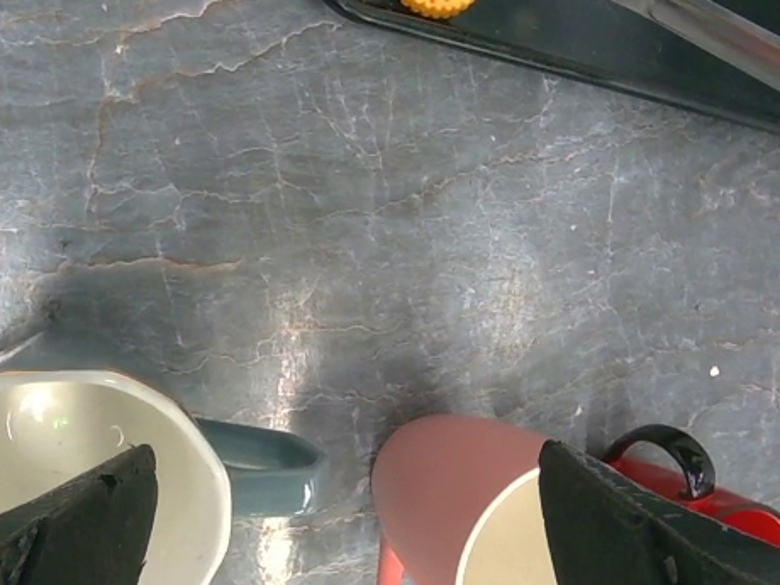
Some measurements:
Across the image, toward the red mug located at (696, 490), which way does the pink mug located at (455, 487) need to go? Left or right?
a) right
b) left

a

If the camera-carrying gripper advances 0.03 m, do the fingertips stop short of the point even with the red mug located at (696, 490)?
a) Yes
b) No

a

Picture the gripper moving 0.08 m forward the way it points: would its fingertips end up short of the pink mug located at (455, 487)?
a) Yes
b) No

b

